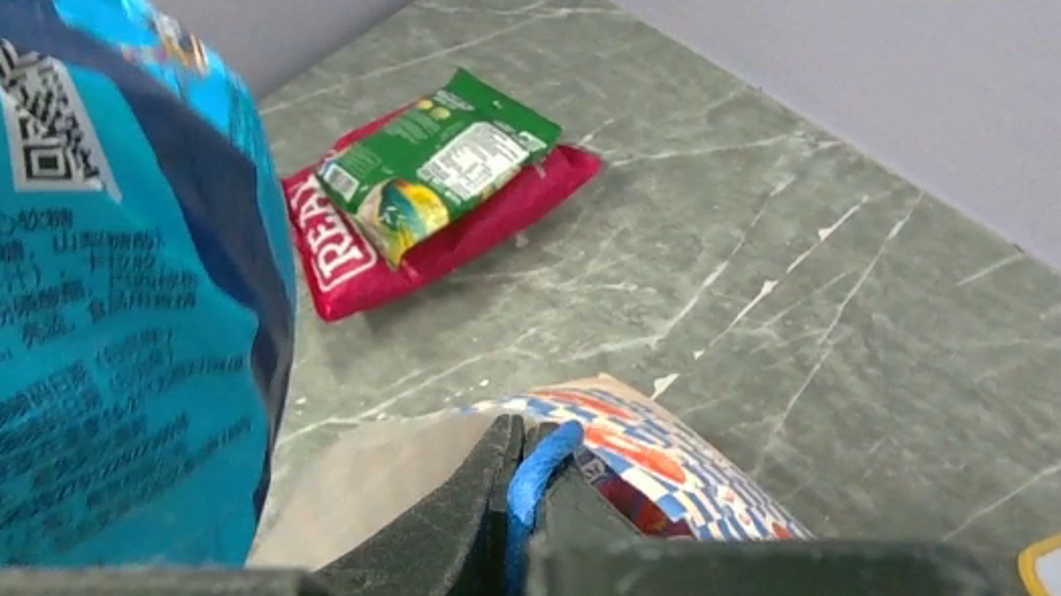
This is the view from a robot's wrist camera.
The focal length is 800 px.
1. What does the green packet at pixel (443, 156) measure lengthwise?
Roughly 16.7 centimetres
2. Please give distance of the green packet at pixel (443, 156) from the red packet at pixel (352, 281).
Roughly 12.2 centimetres
3. distance camera the red packet at pixel (352, 281)
Roughly 60.2 centimetres
